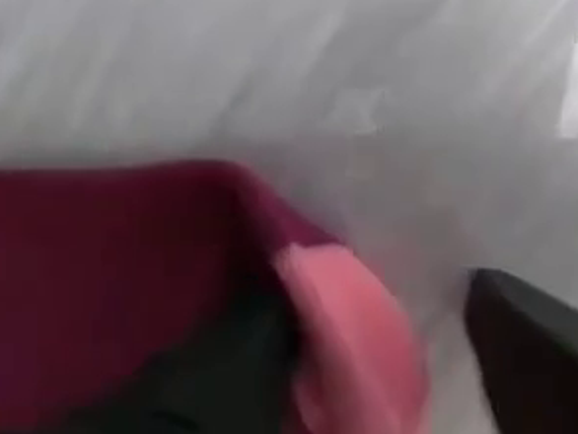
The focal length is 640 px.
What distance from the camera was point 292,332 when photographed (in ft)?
0.340

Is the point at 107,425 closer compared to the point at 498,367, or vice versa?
the point at 107,425

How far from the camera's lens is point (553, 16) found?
0.284 ft

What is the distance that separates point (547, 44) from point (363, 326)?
0.051 metres

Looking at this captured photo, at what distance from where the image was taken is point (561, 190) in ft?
0.304

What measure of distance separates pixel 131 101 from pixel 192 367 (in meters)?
0.052

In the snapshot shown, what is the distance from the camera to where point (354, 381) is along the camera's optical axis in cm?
10.2

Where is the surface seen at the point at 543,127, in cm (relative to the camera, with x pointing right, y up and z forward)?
(3.7, 1.3, 9.1)

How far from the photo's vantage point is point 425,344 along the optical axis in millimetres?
108

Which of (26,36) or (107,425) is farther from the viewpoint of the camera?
(26,36)

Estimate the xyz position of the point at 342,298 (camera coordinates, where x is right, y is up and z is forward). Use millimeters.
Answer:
(9, -13, 102)

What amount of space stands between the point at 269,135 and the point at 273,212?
0.012 m

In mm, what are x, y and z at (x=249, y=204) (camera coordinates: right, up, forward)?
(-6, 2, 103)

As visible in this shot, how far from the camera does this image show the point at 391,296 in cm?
10.5

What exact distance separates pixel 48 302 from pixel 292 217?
47mm

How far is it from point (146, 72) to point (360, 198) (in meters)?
0.040

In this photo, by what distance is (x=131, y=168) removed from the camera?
11.0cm

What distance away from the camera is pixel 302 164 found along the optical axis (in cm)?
10.2

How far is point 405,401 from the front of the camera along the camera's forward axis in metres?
0.107

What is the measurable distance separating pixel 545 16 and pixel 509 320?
4.3 centimetres

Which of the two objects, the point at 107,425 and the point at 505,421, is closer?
the point at 107,425

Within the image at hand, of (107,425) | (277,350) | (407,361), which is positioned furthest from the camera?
(407,361)

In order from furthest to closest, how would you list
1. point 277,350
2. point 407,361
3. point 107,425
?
1. point 407,361
2. point 277,350
3. point 107,425
